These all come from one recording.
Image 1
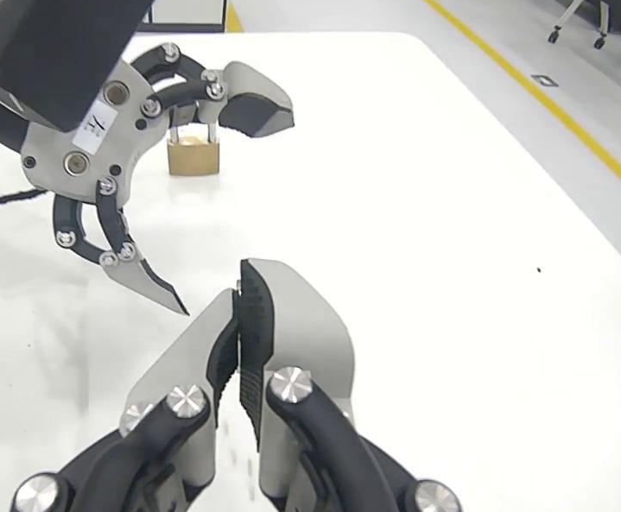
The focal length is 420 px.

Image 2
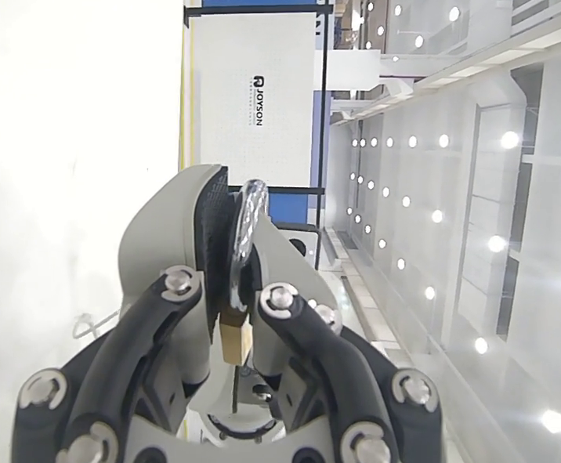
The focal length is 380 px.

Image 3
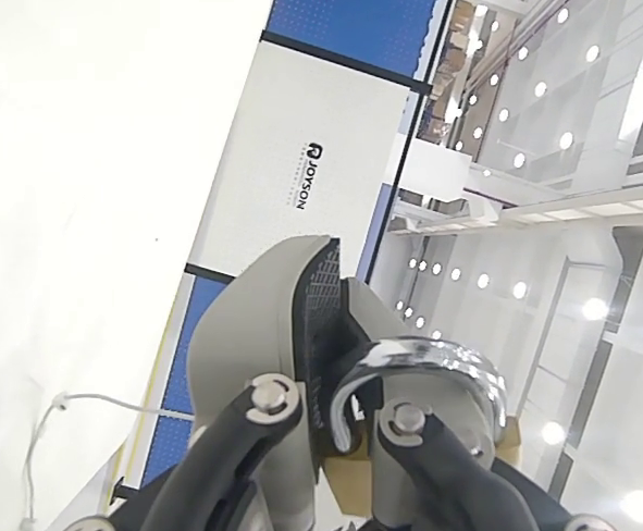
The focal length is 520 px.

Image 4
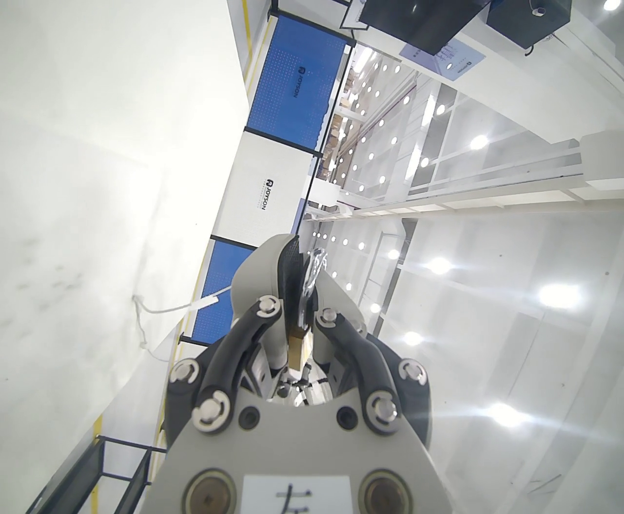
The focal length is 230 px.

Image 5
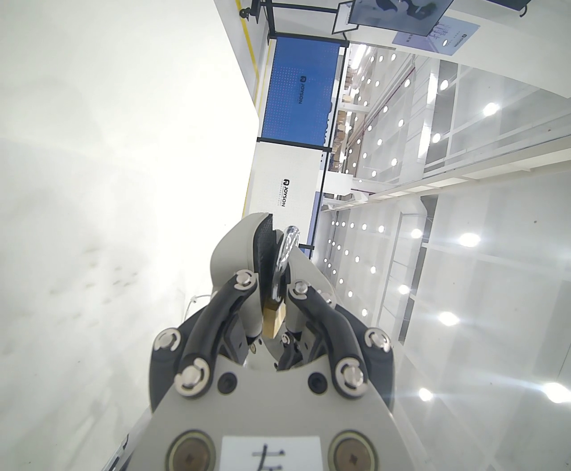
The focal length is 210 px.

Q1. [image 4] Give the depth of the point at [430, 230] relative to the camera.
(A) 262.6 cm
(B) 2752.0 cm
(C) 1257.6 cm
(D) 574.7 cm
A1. D

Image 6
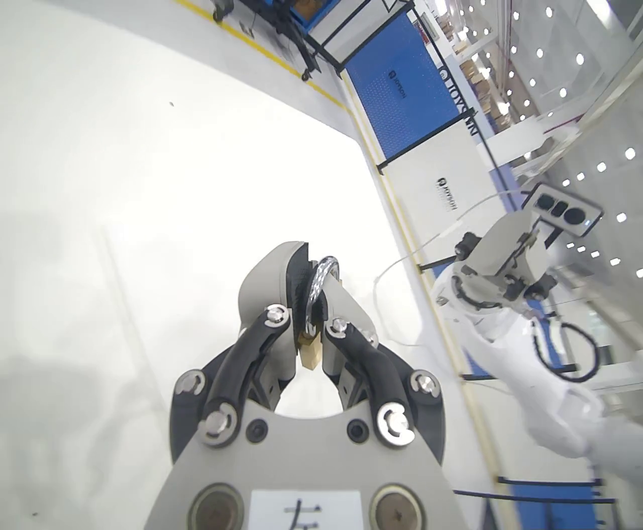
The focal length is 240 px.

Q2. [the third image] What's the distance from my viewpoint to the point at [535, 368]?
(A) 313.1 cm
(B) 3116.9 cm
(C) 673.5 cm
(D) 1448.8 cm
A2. C

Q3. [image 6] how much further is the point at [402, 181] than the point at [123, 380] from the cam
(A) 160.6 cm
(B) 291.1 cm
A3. B

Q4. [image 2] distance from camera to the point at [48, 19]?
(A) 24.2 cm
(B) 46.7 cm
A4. A

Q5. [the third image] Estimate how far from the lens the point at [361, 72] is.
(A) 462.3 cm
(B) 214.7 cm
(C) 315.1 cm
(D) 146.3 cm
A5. C

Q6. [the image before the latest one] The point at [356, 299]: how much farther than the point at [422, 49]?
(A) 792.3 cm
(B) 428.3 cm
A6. B

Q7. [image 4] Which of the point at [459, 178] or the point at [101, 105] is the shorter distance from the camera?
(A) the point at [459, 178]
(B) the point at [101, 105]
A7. B

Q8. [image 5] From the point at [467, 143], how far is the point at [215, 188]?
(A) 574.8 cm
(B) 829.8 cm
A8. A

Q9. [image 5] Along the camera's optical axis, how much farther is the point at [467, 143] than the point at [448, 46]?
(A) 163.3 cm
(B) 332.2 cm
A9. A

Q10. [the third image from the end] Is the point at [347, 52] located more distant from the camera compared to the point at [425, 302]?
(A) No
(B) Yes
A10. A

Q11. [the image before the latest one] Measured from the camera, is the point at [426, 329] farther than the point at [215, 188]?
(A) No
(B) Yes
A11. B

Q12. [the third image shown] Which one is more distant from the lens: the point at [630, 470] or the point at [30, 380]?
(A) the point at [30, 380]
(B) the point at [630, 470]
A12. B

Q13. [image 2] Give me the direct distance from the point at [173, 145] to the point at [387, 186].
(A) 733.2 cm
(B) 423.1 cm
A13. A

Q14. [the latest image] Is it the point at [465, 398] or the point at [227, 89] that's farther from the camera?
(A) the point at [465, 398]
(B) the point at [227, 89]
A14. A

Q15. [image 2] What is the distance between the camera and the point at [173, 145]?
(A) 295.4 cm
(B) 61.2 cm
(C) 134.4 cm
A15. B

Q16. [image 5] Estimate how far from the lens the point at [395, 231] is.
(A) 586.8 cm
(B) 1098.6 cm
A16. A

